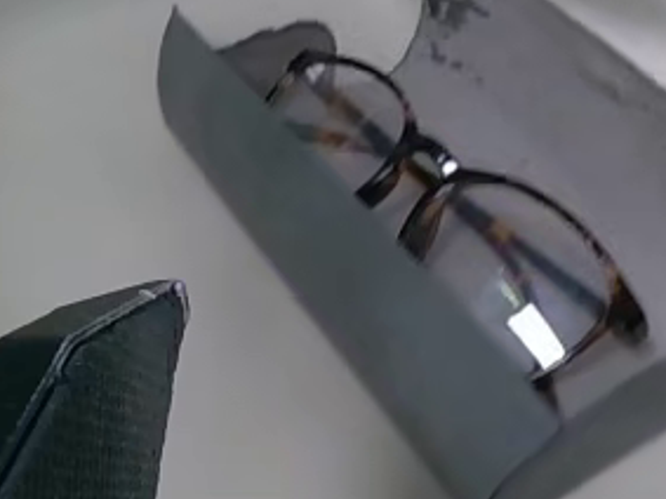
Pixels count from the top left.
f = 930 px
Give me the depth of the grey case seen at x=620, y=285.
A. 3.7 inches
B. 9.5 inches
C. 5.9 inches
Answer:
B.
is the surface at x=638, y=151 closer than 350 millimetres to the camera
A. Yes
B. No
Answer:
A.
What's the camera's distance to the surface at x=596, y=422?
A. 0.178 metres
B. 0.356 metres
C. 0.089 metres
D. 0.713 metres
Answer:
A.
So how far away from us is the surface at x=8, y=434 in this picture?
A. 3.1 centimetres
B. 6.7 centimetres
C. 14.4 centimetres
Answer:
B.
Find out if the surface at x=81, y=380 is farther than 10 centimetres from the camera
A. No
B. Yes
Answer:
A.
